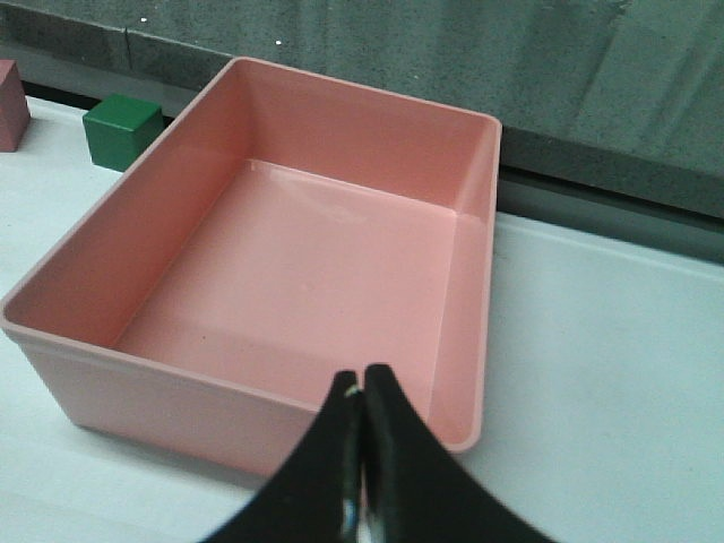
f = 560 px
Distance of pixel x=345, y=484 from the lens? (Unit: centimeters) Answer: 7.3cm, roughly.
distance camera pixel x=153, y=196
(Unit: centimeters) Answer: It's about 38.9cm away.
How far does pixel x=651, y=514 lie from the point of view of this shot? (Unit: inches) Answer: It's roughly 13.9in from the lens.
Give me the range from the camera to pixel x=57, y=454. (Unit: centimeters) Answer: Depth: 32.3cm.
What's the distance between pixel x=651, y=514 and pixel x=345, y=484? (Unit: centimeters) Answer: I get 36.1cm.
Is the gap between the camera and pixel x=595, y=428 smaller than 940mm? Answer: Yes
